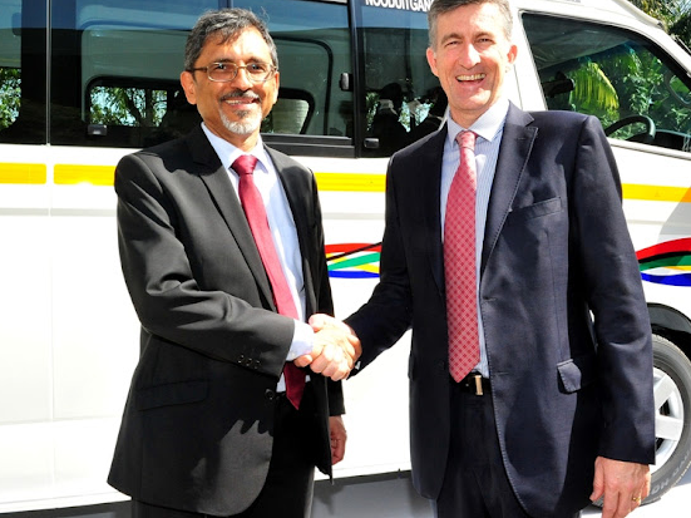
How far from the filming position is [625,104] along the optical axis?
12.3 ft

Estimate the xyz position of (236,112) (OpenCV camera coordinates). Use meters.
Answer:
(-0.28, -0.37, 2.00)

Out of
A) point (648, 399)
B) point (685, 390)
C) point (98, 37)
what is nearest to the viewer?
point (648, 399)

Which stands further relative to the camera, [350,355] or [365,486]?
[365,486]

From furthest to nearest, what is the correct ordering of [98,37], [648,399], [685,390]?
[685,390] → [98,37] → [648,399]

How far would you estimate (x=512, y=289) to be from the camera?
5.94ft

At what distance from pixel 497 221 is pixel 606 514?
0.75 metres

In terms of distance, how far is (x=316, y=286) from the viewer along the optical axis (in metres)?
2.17

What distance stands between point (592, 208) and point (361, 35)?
175cm

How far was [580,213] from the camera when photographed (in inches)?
71.2

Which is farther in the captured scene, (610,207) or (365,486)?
(365,486)

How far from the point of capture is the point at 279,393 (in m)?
1.99

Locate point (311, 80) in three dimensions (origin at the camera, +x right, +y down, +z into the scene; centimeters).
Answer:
(-14, -73, 319)

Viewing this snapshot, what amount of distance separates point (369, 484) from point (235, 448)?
2.29 metres

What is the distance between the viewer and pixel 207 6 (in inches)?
120

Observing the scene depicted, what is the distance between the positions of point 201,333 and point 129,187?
0.40 m

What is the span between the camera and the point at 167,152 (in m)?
1.97

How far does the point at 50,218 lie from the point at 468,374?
173cm

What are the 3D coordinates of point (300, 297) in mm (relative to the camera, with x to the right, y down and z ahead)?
(-120, 104, 2075)

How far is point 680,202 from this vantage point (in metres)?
3.62

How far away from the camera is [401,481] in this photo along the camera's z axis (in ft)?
13.2

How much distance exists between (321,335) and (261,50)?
2.48 ft

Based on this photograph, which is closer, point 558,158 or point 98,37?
point 558,158
